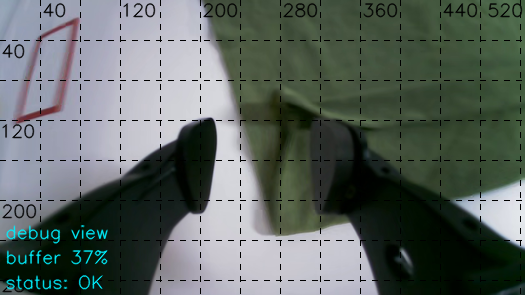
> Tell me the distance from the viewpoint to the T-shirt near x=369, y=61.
About 22.1 centimeters
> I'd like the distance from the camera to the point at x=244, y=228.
About 20.2 centimeters
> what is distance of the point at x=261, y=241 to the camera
About 19.5 centimeters
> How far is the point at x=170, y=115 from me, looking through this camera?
About 25.8 centimeters
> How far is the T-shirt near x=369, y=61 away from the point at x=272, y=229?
About 18.7 centimeters
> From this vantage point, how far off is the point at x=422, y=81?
About 20.4 centimeters
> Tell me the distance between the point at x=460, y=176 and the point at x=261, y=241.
About 17.1 centimeters
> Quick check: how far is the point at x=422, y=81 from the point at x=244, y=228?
About 21.2 centimeters
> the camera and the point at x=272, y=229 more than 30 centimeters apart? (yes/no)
No
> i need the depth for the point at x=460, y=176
About 17.6 centimeters
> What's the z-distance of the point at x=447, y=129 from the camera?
About 18.9 centimeters
